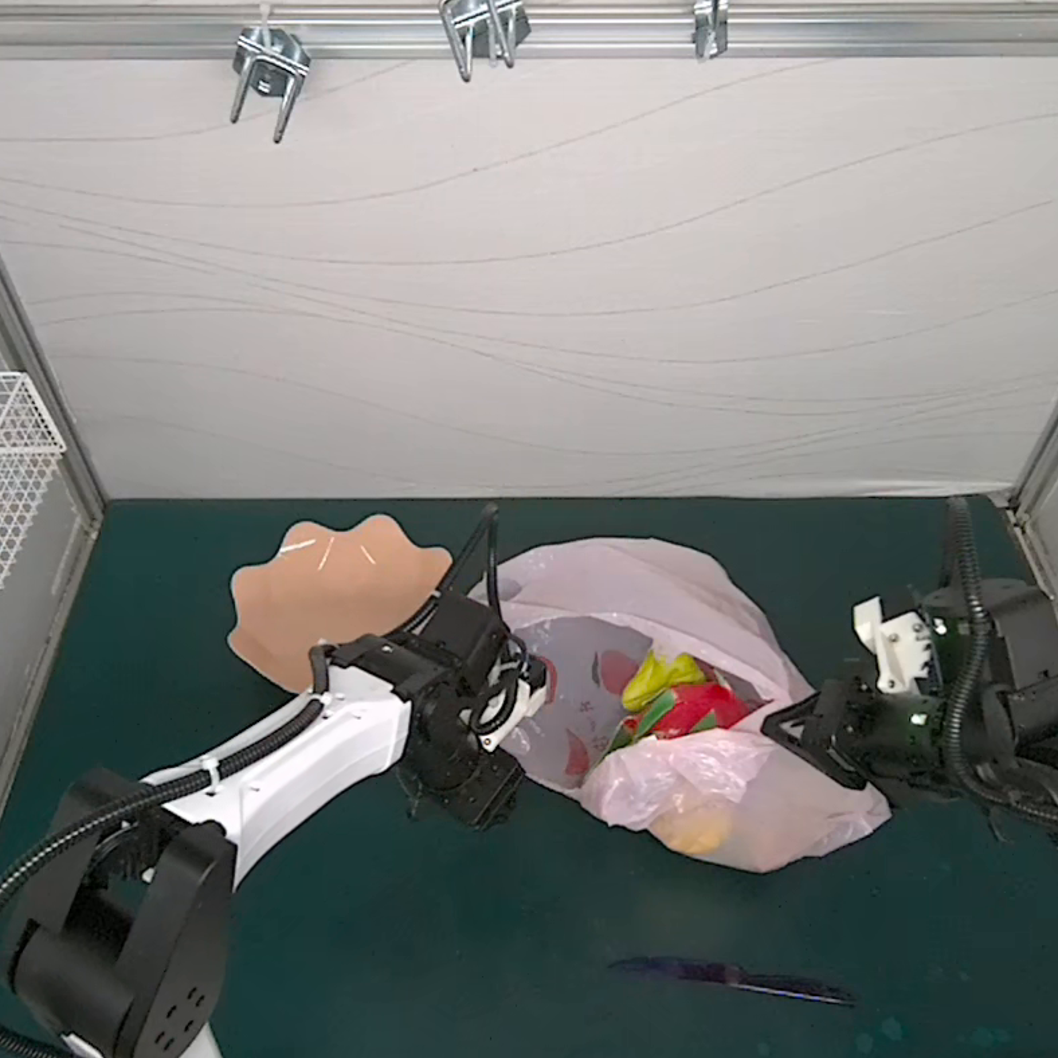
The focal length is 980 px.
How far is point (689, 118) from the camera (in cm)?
90.2
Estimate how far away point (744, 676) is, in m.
0.764
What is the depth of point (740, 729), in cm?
75.4
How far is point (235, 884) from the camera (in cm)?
47.5
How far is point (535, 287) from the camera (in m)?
1.043
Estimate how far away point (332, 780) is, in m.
0.579
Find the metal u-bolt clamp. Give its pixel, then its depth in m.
(271, 57), 0.808 m
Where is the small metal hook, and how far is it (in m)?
(710, 26), 0.809 m
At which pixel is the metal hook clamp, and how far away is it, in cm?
(486, 19), 79.3 cm
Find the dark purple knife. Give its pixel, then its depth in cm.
(761, 982), 87.2 cm
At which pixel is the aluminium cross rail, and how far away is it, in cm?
(435, 26), 68.9 cm
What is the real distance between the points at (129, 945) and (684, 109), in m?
0.817
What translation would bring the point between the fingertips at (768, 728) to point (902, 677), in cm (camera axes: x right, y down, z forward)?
7.7, -4.4, -6.5
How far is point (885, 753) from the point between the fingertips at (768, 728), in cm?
12.0
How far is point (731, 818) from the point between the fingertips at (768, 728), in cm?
13.8
